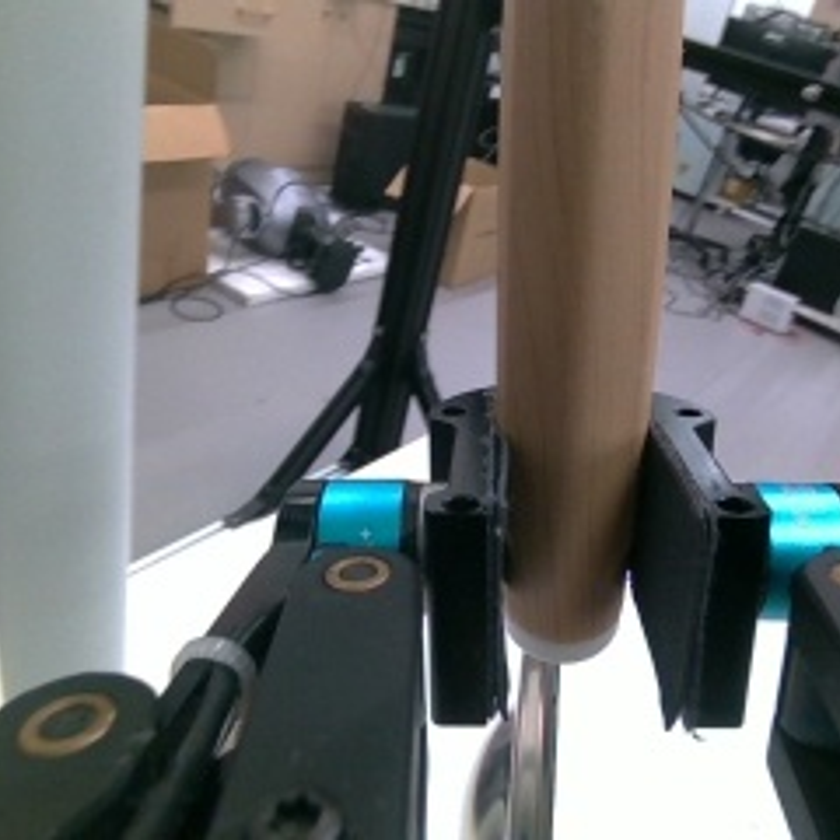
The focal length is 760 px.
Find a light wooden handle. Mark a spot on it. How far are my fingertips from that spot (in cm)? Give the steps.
Where the fingertips would meet: pixel (559, 461), depth ≈ 11.2 cm
Light wooden handle: pixel (589, 50), depth ≈ 7.5 cm
Ahead = object depth - fingertip depth = 7.5 - 11.2 = -3.7 cm
Right of the fingertips ≈ 0.0 cm
Down from the fingertips ≈ -4.3 cm
Distance = √(ahead² + right² + down²) = √((-3.7)² + 0.0² + (-4.3)²) = 5.7 cm
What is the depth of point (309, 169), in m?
3.126
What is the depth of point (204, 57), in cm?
203.6
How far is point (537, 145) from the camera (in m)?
0.081
